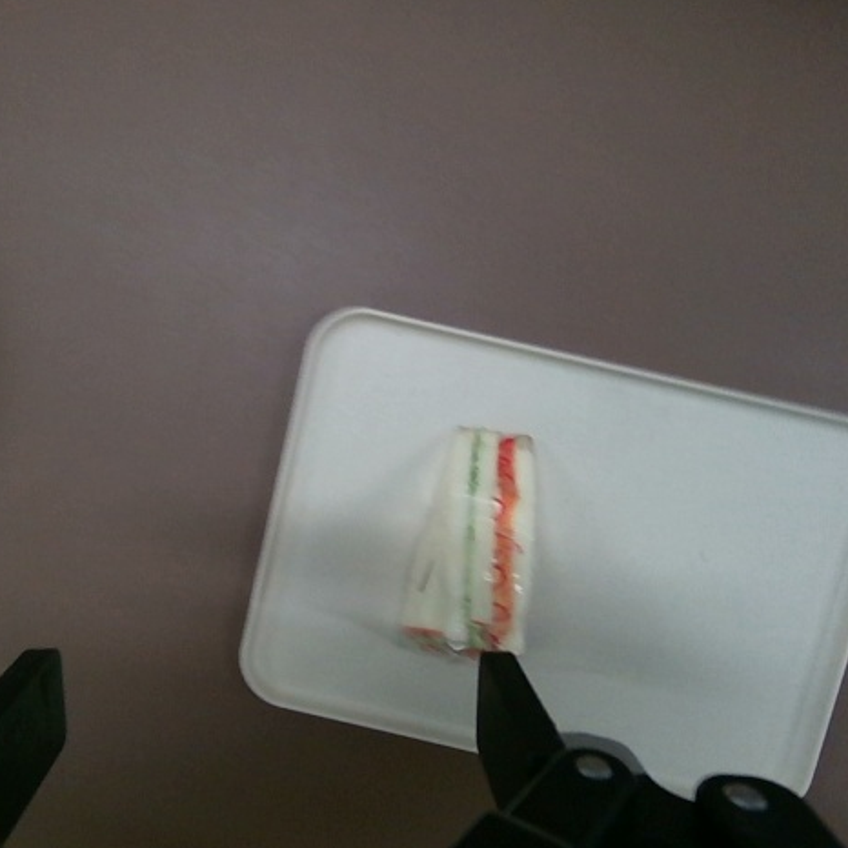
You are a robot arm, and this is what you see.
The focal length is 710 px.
the pale triangular sandwich sideways distance from gripper ... 9.2 centimetres right
the flat cream rectangular tray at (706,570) L-R distance from jaws ... 25.5 centimetres right
end effector to the pale triangular sandwich axial ... 21.2 centimetres
depth at the flat cream rectangular tray ... 44.7 centimetres
